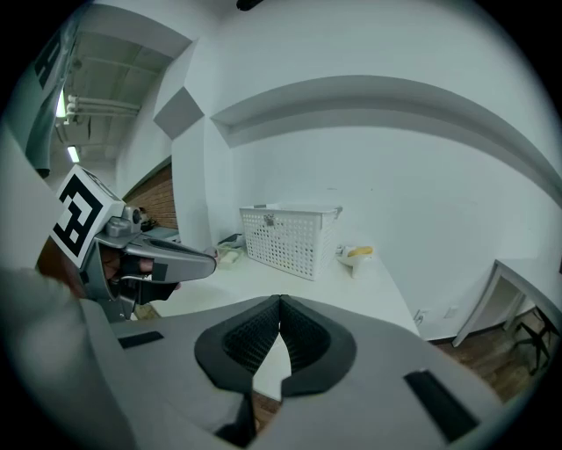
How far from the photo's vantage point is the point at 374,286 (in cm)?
32.7

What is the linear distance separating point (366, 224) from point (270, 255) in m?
0.43

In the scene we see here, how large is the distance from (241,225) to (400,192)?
859 mm

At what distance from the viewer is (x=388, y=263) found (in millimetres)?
516

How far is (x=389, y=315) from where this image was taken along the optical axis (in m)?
0.22

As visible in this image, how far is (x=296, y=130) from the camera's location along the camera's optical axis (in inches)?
21.91

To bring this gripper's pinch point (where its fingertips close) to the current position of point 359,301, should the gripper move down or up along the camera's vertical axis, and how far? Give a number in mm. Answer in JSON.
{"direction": "down", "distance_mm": 138}

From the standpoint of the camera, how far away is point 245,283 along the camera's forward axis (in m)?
0.38

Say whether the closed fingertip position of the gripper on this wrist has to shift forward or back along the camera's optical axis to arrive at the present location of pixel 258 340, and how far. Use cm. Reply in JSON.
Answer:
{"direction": "back", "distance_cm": 3.9}

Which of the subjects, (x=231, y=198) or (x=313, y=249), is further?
(x=231, y=198)

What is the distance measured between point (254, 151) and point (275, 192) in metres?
0.27

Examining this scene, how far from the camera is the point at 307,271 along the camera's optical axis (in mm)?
373

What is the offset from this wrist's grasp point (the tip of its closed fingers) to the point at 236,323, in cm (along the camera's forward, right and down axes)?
(-5.0, -1.6, -0.3)

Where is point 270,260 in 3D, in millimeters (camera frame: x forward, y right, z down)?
(463, -43, 124)

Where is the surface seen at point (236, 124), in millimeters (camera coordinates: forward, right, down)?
(659, -274, -612)

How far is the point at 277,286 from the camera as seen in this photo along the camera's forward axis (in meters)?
0.36

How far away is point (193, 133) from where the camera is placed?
0.57 m

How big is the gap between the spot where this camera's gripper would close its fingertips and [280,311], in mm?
20

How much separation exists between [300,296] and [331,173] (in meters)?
0.50

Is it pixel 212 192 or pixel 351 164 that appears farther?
pixel 212 192

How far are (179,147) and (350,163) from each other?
981mm

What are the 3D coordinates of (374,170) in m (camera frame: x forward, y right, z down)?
(0.471, 0.391, -0.233)

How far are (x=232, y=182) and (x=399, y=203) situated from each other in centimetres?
87.9

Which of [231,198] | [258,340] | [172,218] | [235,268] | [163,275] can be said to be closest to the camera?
[258,340]

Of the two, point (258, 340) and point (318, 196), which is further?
point (318, 196)

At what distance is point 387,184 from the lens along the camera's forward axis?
0.46 m

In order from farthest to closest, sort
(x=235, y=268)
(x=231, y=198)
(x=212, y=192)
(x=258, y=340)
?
1. (x=231, y=198)
2. (x=212, y=192)
3. (x=235, y=268)
4. (x=258, y=340)
